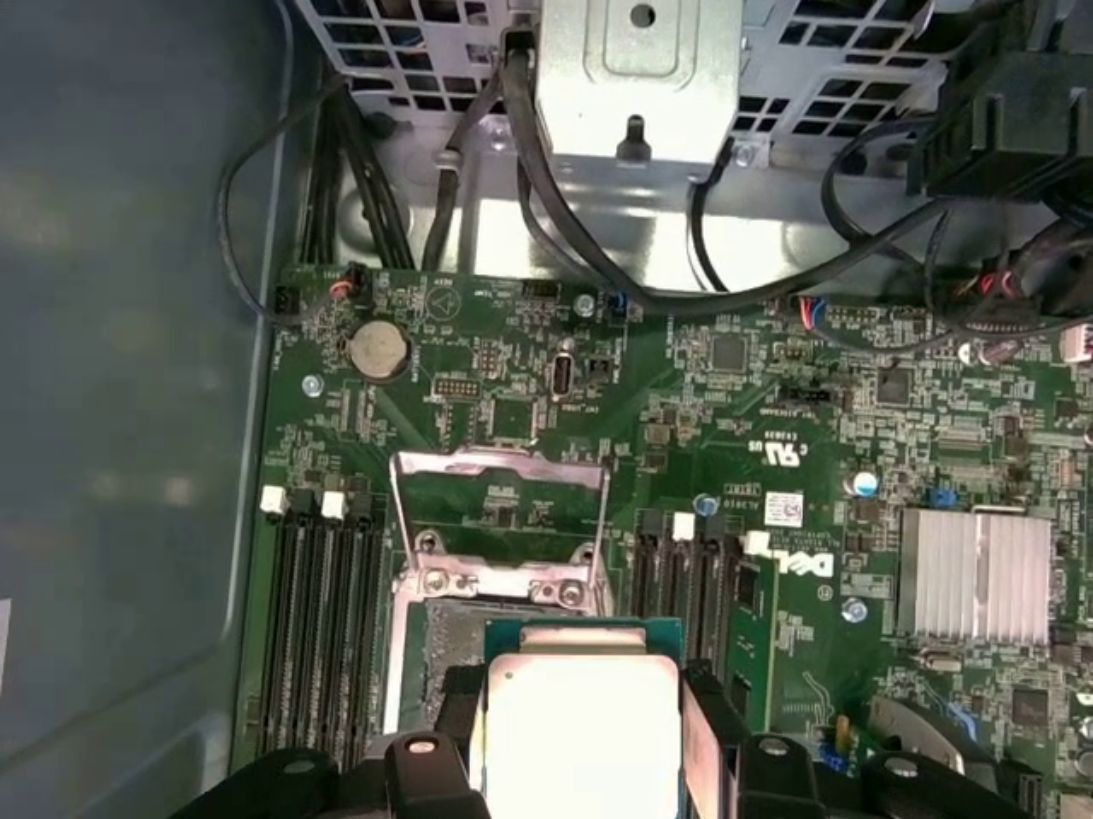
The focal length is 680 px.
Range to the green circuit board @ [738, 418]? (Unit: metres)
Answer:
0.237 m
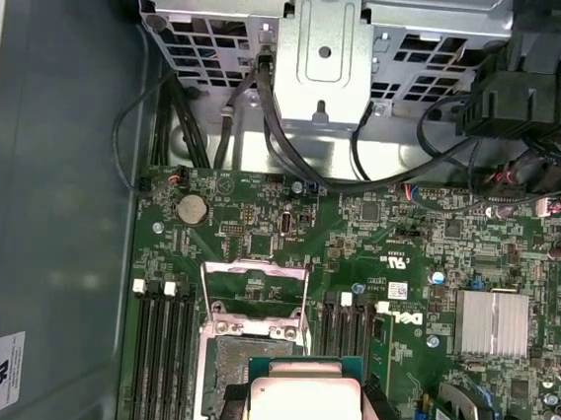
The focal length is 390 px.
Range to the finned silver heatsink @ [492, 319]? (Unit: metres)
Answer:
0.258 m
